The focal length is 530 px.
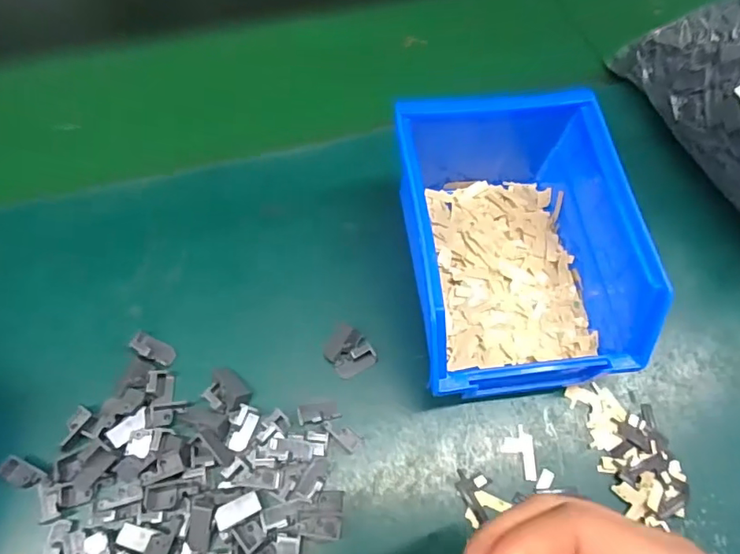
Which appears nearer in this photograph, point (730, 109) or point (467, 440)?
point (467, 440)

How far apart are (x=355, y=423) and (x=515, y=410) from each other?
0.275 ft

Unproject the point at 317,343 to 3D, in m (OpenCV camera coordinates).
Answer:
(-0.028, 0.036, 0.284)

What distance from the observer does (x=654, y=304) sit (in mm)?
238

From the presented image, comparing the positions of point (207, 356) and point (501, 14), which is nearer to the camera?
point (207, 356)

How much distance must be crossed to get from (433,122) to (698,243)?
0.581 feet

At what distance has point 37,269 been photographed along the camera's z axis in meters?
0.289

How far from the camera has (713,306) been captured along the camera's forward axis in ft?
0.999

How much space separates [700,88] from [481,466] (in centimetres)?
26.7

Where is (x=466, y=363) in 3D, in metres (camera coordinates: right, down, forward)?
(0.051, 0.046, 0.279)

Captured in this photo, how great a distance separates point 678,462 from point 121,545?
0.888 feet

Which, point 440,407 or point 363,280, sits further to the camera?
point 363,280

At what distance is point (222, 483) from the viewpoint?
0.814 feet

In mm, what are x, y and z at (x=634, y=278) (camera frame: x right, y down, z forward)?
(125, 1, 249)

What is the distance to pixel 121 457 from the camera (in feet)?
0.806

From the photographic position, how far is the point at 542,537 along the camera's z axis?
15.9 centimetres

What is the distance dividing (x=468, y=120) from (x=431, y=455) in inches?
7.39

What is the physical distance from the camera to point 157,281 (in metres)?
0.291

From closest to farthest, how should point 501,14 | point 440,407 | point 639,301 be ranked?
point 639,301
point 440,407
point 501,14

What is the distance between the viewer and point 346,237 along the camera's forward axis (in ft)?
1.020

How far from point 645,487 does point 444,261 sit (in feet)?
0.500

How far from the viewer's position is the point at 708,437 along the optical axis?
279 millimetres

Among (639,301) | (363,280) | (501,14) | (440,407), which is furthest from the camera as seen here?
(501,14)
